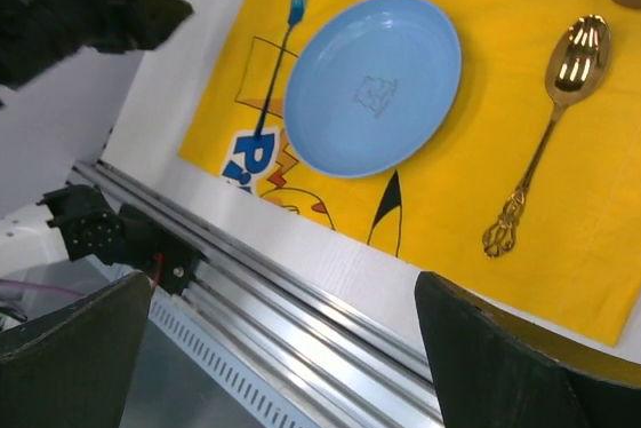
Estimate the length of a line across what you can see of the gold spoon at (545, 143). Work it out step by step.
True size ≈ 19.9 cm
Edge pixels: (502, 254), (597, 15)
Size in pixels = √((597 − 502)² + (254 − 15)²) = 257 px
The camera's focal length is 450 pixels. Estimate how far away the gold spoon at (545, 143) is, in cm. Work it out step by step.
Distance from the camera = focal length × true size ÷ size in pixels = 450 × 19.9 ÷ 257 = 34.8 cm
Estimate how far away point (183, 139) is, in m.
0.655
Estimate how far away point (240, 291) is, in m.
0.531
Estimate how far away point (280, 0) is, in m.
0.592
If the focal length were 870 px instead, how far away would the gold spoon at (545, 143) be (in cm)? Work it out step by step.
Distance from the camera = focal length × true size ÷ size in pixels = 870 × 19.9 ÷ 257 = 67.4 cm
